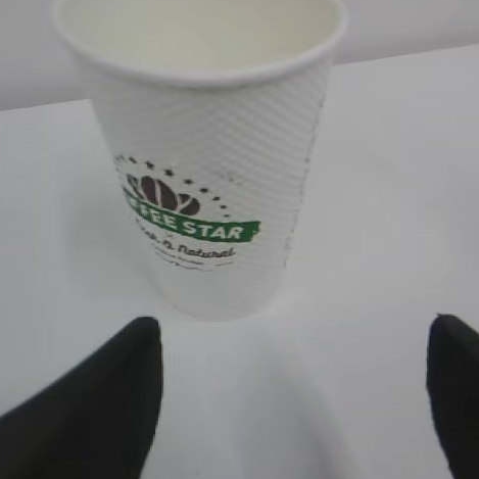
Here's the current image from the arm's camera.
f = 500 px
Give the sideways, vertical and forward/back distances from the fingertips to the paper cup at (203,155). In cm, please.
2.5 to the left, 4.0 up and 3.4 forward
